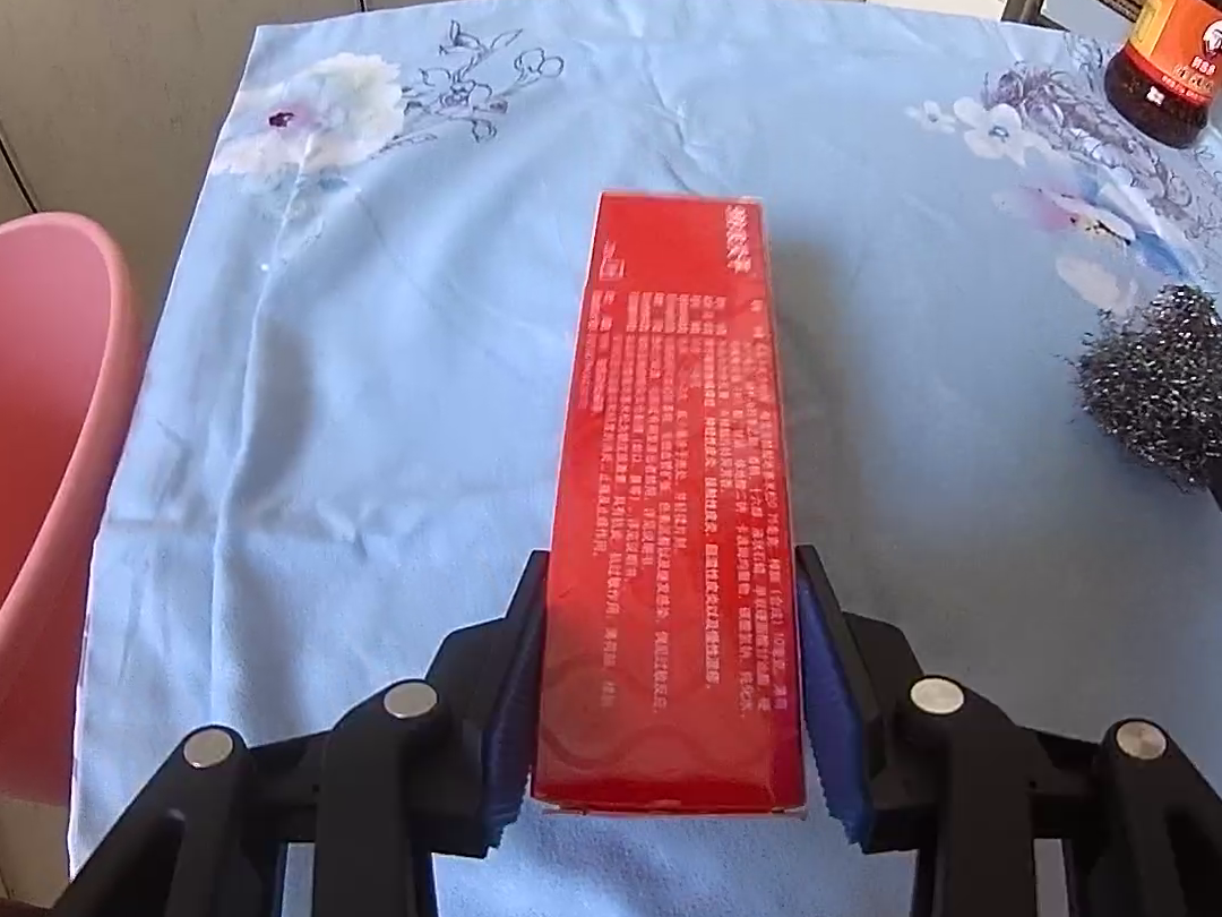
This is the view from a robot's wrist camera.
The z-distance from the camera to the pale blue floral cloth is 174 mm.
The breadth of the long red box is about 40 mm.
